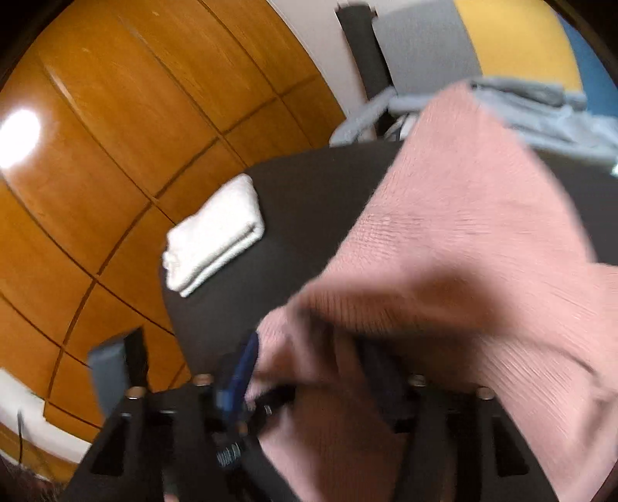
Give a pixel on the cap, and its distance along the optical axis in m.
I can't see the cap here.
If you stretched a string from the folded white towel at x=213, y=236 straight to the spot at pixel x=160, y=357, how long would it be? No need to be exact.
approximately 0.88 metres
